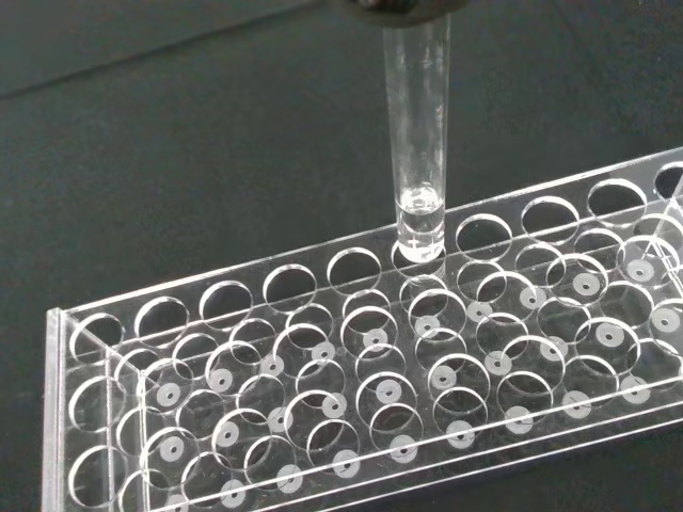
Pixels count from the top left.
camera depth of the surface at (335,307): 0.290 metres.
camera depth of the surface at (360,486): 0.271 metres.
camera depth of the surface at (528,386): 0.271 metres.
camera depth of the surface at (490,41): 0.374 metres.
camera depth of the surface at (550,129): 0.338 metres.
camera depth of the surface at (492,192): 0.326 metres.
